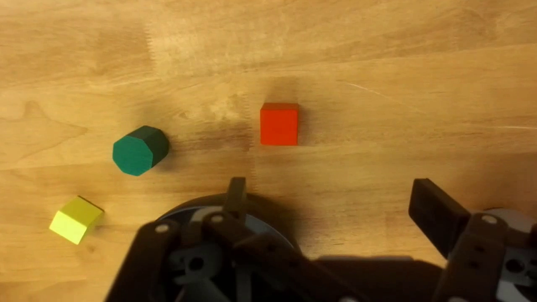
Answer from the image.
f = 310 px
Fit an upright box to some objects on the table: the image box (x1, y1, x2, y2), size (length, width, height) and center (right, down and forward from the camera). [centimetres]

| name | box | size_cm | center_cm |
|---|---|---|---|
| green octagonal block | [112, 125, 169, 176] | [3.9, 3.6, 3.8] | [-11.9, -0.3, 29.5] |
| yellow block | [50, 196, 104, 245] | [3.7, 3.5, 2.8] | [-20.6, 7.3, 33.6] |

